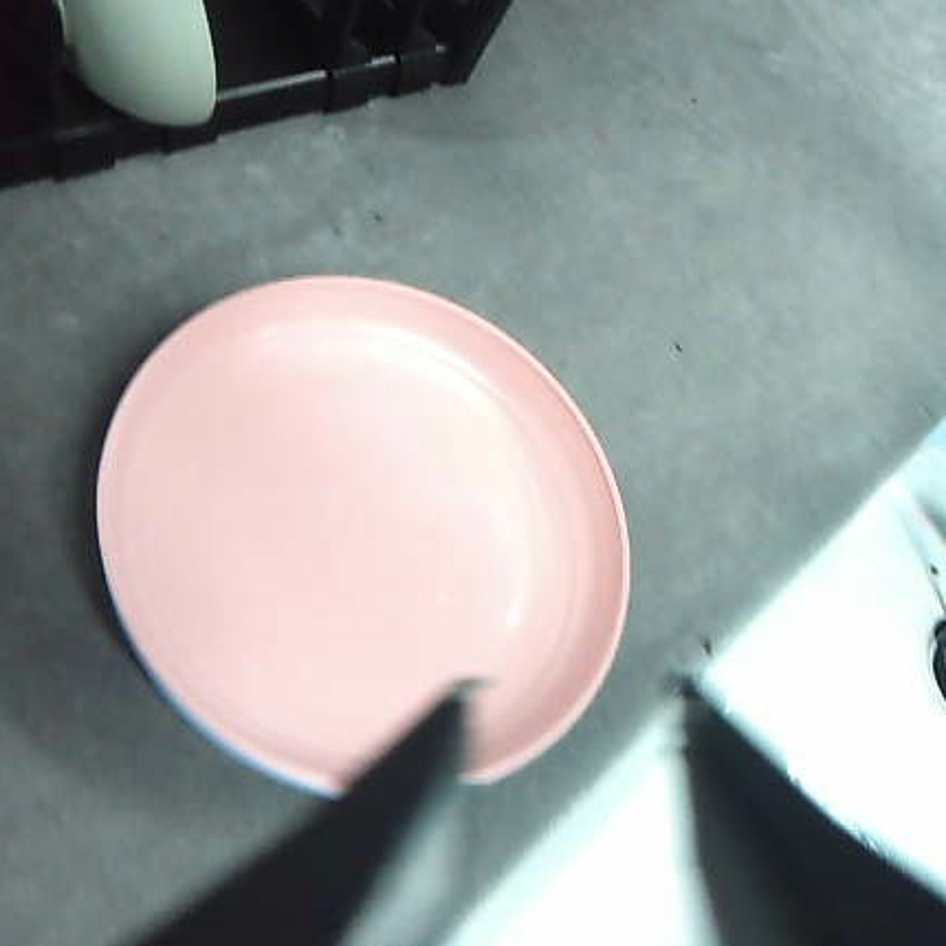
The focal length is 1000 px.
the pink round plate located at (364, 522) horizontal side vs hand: Left
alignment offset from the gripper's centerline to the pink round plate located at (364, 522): 0.084 m left; 0.085 m down
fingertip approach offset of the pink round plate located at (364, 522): 0.254 m
